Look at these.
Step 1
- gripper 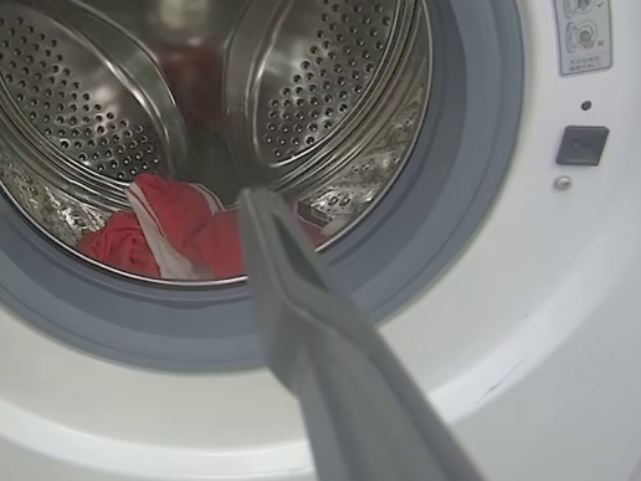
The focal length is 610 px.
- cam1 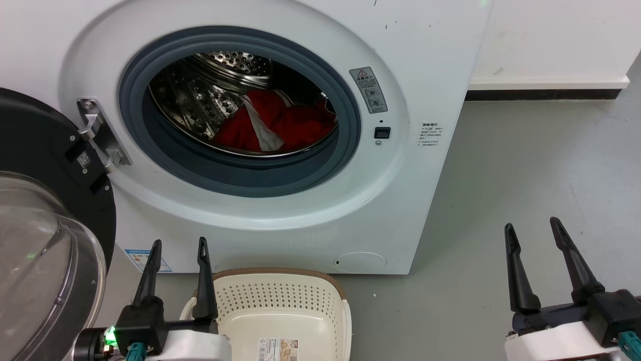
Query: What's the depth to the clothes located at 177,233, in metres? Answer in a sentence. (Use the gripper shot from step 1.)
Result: The distance from the camera to the clothes located at 177,233 is 0.613 meters.
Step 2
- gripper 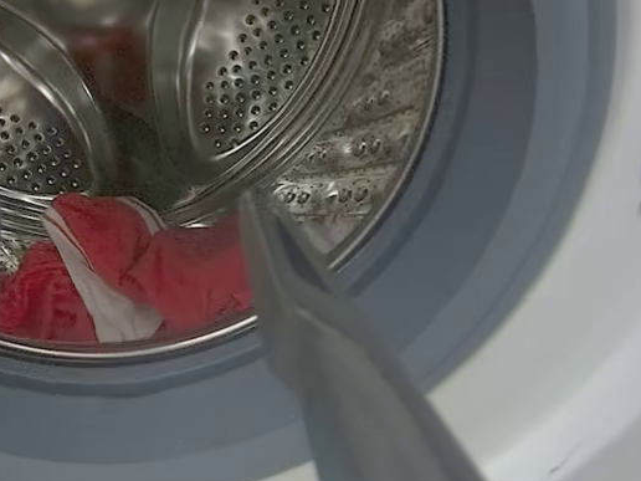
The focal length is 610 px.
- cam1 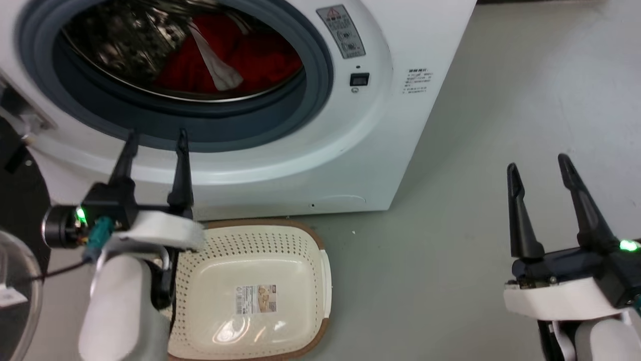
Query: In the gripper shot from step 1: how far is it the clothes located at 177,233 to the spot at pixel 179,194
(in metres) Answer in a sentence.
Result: distance from the clothes located at 177,233 to the spot at pixel 179,194 is roughly 0.045 meters
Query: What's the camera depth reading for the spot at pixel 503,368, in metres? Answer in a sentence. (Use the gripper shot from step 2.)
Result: The distance between the lens and the spot at pixel 503,368 is 0.314 meters.
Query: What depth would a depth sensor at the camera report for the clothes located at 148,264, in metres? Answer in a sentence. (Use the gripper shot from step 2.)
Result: As far as I can tell, the clothes located at 148,264 are 0.486 meters from the camera.
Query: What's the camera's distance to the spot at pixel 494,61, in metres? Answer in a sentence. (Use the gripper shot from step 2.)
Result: The estimated depth of the spot at pixel 494,61 from the camera is 0.248 meters.
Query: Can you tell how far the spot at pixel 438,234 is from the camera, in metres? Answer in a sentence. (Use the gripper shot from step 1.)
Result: In camera coordinates, the spot at pixel 438,234 has a depth of 0.390 meters.
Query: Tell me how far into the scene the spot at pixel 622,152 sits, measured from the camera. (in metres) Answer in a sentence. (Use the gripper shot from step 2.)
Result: From where the picture was taken, the spot at pixel 622,152 is about 0.261 meters away.
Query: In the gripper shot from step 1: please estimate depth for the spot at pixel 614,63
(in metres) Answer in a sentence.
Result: The estimated depth of the spot at pixel 614,63 from the camera is 0.356 meters.
